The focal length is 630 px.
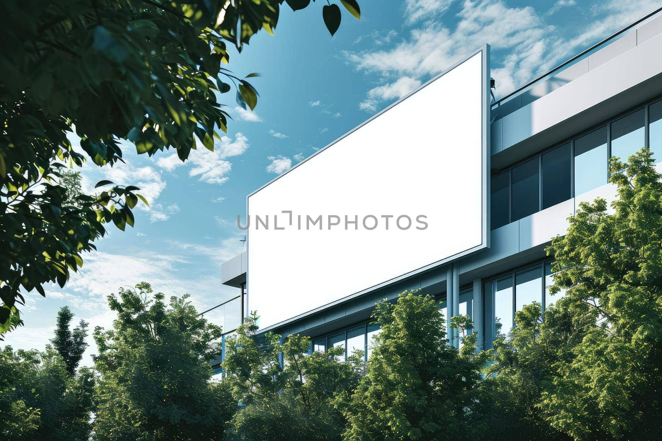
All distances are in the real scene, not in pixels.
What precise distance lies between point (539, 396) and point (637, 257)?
200 inches

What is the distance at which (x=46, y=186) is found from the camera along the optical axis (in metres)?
6.11

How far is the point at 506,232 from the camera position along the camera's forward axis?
2441 centimetres

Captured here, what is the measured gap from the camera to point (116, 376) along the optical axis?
2692 cm

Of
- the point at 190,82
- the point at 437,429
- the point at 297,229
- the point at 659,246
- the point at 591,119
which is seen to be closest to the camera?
the point at 190,82

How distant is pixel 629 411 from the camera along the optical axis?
14375 mm

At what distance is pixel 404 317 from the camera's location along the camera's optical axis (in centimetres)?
1936

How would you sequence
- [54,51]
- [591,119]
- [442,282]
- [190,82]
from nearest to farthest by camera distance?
[54,51]
[190,82]
[591,119]
[442,282]

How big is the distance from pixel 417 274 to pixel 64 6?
25603mm

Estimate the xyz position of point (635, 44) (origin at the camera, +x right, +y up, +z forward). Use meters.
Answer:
(10.45, 6.07, 21.62)

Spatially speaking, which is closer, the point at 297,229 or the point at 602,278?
the point at 602,278

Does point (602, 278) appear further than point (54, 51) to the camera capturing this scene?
Yes

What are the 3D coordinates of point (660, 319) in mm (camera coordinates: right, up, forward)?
(7212, -2164, 13781)

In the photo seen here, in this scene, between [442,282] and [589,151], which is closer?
[589,151]

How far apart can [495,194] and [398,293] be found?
6.54m

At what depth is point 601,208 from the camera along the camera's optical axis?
16453 millimetres

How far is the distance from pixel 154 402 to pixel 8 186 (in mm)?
21402

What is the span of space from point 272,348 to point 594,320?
587 inches

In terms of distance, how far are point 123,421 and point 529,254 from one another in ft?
58.9

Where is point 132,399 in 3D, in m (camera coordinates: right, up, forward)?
(-8.15, -7.33, 25.83)

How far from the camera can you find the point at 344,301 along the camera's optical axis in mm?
32281

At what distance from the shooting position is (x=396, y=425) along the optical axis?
59.1 feet

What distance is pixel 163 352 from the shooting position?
88.9ft
